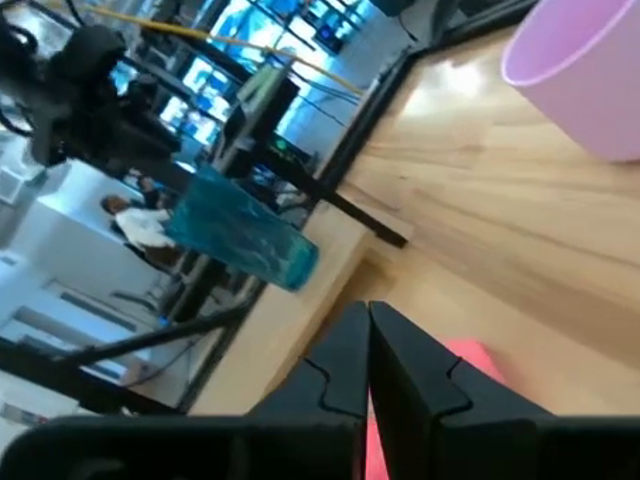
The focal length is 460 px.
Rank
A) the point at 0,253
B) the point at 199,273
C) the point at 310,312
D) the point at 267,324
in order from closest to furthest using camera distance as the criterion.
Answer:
the point at 310,312, the point at 267,324, the point at 199,273, the point at 0,253

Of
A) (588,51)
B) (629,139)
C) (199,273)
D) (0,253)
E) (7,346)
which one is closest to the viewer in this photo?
(588,51)

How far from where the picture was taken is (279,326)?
51.8cm

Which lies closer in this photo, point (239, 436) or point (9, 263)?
point (239, 436)

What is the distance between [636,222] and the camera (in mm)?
253

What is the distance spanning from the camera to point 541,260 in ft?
0.976

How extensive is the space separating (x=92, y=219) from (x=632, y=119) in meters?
5.178

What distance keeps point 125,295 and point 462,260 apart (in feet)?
16.384

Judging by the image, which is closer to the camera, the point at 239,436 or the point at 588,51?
the point at 239,436

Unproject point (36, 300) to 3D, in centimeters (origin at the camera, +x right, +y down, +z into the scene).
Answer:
(-281.0, 59.6, 453.8)

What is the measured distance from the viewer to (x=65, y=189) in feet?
15.427

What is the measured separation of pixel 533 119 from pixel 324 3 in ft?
15.532

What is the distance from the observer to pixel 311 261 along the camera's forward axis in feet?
1.709

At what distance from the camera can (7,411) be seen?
3.926 meters

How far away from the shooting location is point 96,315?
4713 mm

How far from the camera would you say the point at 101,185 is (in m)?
4.780

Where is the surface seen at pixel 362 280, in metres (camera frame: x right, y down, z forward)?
(0.047, 0.045, 0.505)

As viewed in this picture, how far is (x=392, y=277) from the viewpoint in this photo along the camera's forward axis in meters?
0.453

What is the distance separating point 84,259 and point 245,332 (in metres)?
4.706

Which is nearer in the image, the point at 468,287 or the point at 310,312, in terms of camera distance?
the point at 468,287

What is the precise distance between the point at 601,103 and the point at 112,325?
5149 mm

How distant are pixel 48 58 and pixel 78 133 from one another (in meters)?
0.090

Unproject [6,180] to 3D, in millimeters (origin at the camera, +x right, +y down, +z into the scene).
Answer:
(-3091, -592, 4519)
